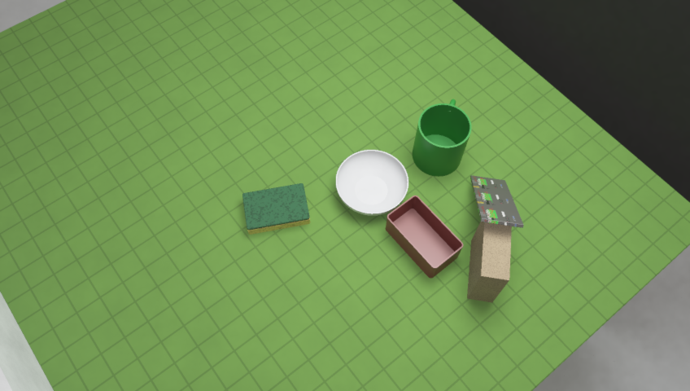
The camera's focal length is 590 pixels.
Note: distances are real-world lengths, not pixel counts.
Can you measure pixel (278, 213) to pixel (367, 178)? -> Roughly 176 mm
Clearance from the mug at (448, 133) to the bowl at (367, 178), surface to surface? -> Roughly 35 mm
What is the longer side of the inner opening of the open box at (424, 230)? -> Roughly 116 mm
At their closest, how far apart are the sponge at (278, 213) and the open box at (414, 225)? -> Roughly 131 mm
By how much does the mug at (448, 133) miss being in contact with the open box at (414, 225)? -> Roughly 75 mm
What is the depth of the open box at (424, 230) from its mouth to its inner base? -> Roughly 47 mm
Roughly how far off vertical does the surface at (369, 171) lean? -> Roughly 65 deg
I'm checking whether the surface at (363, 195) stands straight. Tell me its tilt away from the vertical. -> Roughly 90 deg
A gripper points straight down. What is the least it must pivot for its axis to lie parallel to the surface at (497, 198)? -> Roughly 48 deg
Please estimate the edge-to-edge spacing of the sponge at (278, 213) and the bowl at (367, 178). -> Roughly 55 mm
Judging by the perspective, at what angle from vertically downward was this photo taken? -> Roughly 27 deg
